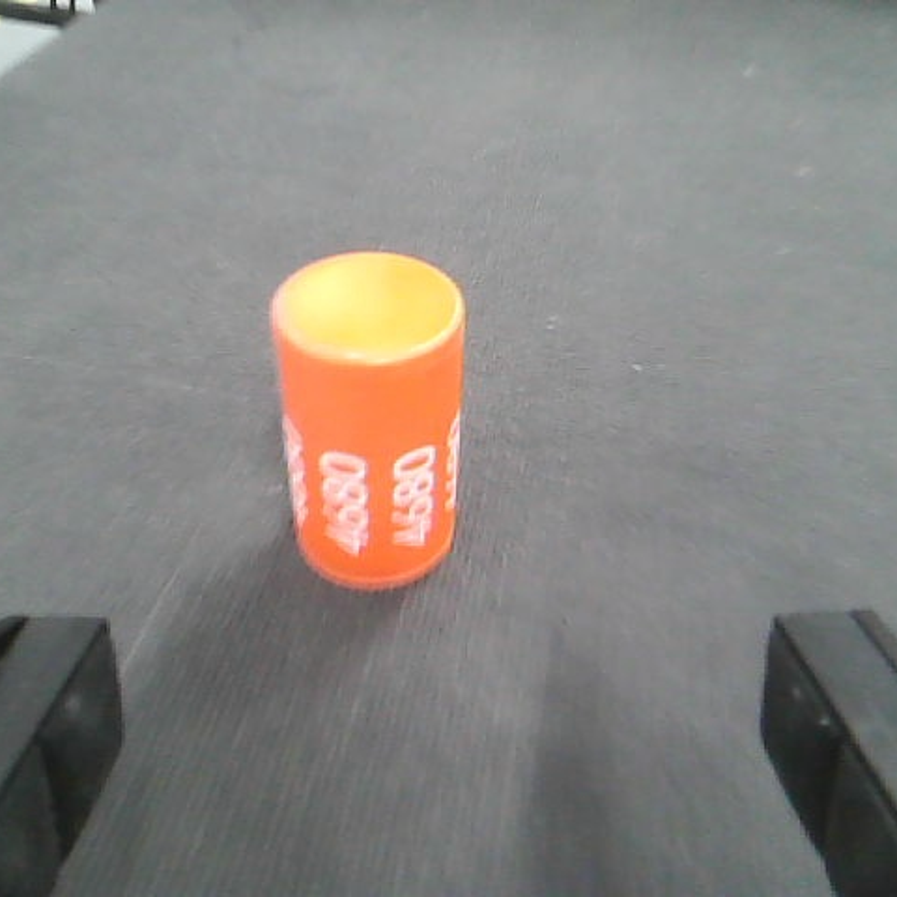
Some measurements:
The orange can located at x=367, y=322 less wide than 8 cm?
yes

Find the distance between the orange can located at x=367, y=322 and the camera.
199 mm

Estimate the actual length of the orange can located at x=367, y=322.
85 mm

